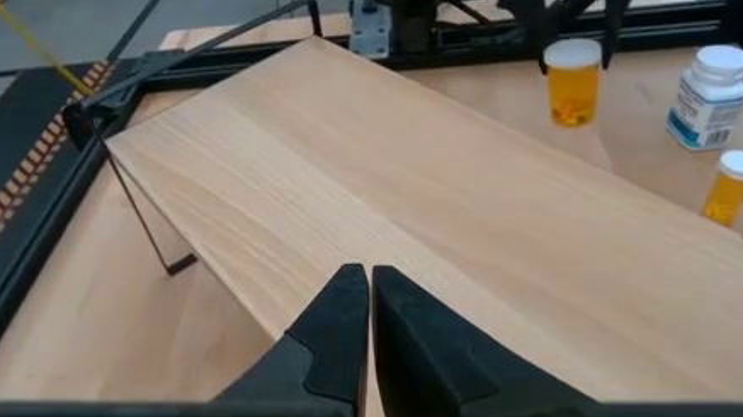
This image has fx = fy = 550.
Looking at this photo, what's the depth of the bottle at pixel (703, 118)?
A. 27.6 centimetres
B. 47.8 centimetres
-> B
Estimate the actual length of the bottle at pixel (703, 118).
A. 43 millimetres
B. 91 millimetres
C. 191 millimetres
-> B
